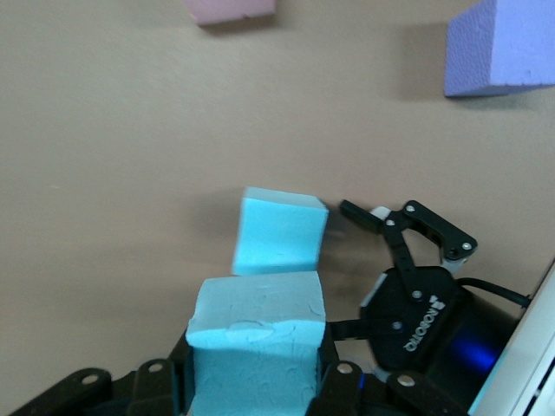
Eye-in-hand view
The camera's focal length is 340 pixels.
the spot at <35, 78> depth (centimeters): 26.9
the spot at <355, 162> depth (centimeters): 29.9
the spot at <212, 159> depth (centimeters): 29.1
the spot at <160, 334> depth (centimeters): 32.3
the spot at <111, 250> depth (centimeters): 30.3
